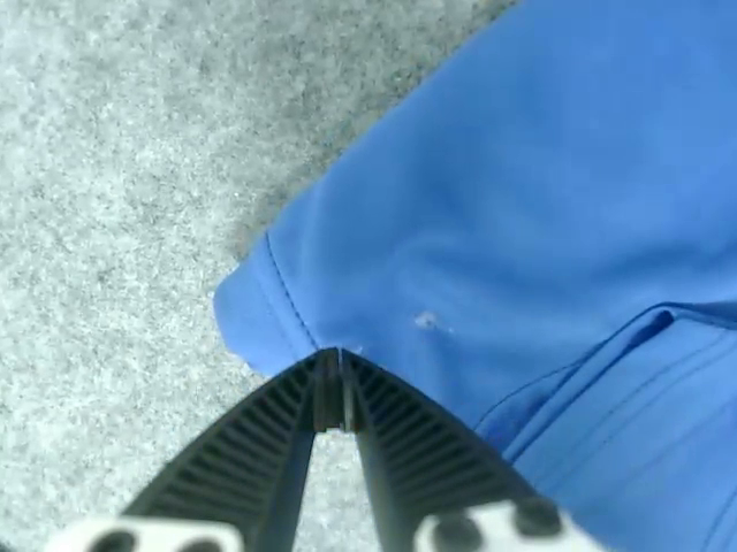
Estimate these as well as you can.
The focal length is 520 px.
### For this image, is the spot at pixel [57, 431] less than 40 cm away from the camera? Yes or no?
yes

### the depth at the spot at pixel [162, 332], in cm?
18.7 cm

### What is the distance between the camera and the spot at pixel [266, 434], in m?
0.098 m

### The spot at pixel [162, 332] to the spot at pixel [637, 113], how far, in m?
0.173 m

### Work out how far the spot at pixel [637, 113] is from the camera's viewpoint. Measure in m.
0.159 m

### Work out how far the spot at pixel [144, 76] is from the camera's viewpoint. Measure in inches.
6.3 in

